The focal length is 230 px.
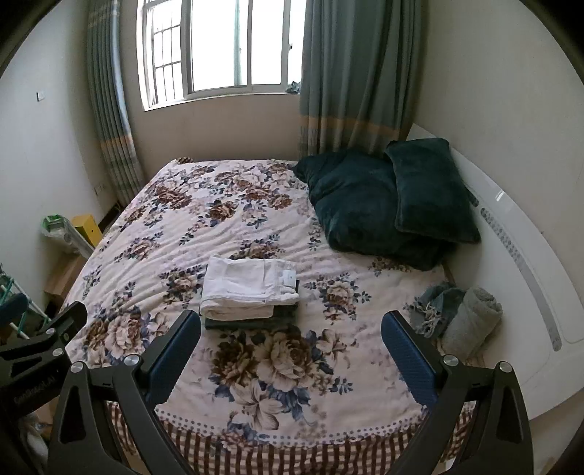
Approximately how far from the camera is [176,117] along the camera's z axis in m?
1.448

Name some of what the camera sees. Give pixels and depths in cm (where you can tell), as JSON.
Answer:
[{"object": "rolled grey towel", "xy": [471, 318], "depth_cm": 52.8}, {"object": "white headboard", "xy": [518, 263]}]

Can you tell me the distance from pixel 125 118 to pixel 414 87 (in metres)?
2.337

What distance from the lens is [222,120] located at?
150.4 cm

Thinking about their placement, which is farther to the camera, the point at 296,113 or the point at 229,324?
the point at 296,113

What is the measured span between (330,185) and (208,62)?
148.9cm

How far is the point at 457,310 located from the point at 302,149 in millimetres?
1470

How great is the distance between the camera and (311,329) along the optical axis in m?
0.665

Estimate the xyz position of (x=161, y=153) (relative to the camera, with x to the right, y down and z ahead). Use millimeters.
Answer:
(-1190, -855, 1677)

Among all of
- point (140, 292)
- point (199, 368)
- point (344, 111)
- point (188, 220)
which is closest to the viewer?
point (199, 368)

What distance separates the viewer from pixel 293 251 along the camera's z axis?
90.7 cm

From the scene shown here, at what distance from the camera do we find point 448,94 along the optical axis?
840 mm

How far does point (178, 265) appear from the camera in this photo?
81.5 centimetres

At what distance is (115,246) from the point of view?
0.871 meters

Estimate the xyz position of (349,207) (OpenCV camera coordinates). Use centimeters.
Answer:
(24.1, -16.0, 88.3)

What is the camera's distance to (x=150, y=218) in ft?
3.367

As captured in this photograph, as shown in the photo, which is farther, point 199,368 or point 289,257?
point 289,257

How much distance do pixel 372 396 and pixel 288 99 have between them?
69.51 inches
